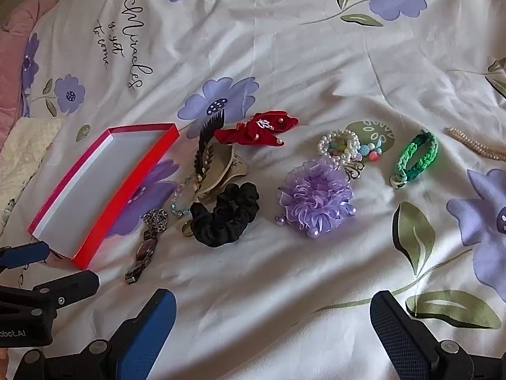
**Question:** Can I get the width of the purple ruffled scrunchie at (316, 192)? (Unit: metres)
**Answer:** approx. 0.081 metres

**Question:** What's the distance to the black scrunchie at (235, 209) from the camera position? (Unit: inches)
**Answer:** approx. 10.7 inches

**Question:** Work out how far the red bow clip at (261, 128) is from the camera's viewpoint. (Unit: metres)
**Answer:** approx. 0.347 metres

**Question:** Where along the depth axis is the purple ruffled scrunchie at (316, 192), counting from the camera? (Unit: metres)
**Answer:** approx. 0.246 metres

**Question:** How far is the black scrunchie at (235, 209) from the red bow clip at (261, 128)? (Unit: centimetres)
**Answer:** approx. 13.8 centimetres

